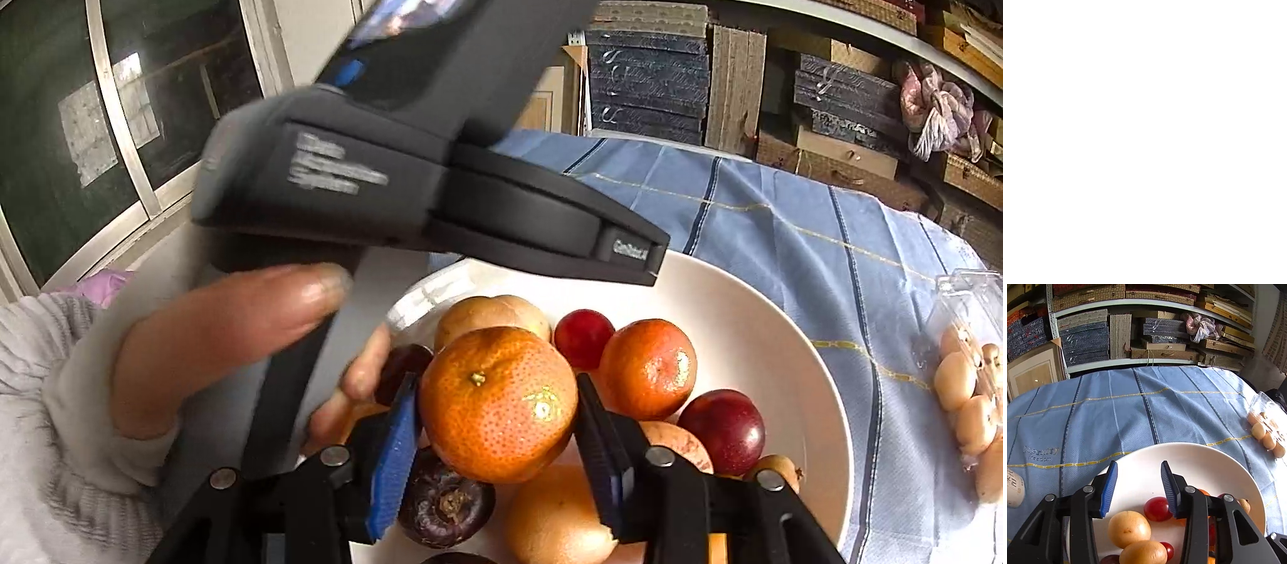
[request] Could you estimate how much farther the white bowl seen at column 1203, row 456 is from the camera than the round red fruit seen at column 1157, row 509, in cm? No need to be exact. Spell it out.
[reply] Five centimetres
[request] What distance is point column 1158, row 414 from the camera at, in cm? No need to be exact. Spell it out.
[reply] Twenty-six centimetres
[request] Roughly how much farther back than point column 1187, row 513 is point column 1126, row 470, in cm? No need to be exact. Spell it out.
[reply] Nine centimetres
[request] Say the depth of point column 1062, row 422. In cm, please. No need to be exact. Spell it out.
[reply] Twenty-three centimetres
